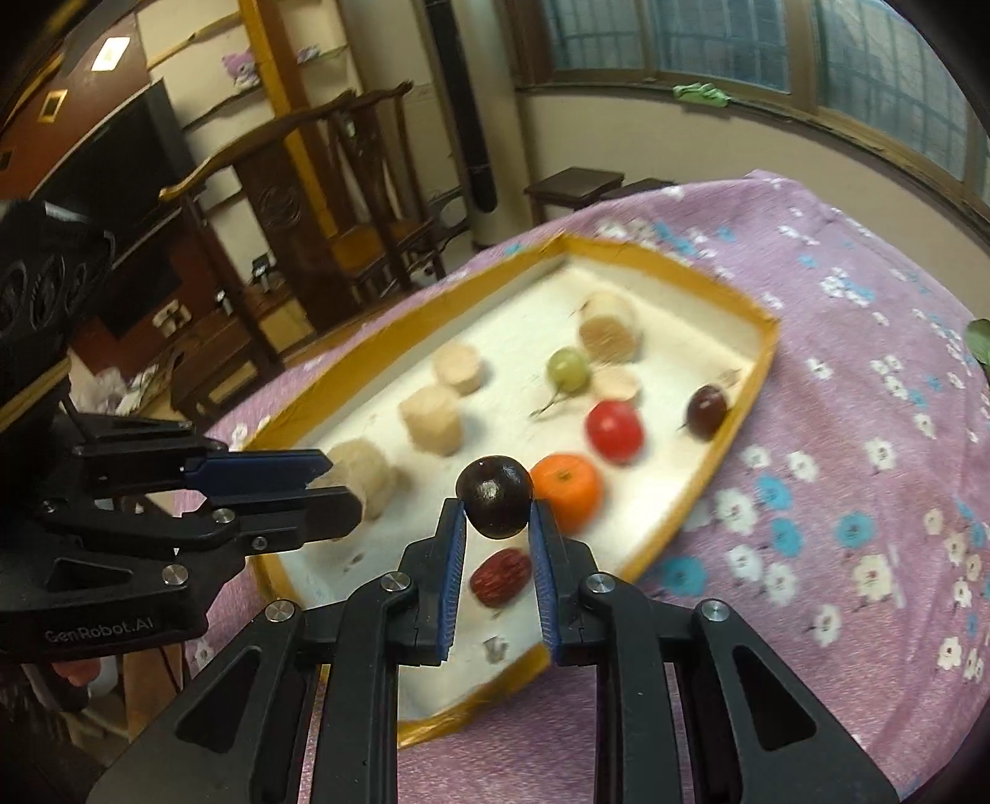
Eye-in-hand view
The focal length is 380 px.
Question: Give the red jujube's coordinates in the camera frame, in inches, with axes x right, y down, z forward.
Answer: 0.1, 2.7, 5.7

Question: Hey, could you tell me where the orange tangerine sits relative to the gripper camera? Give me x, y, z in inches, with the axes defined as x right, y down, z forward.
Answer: 1.3, 1.3, 6.1

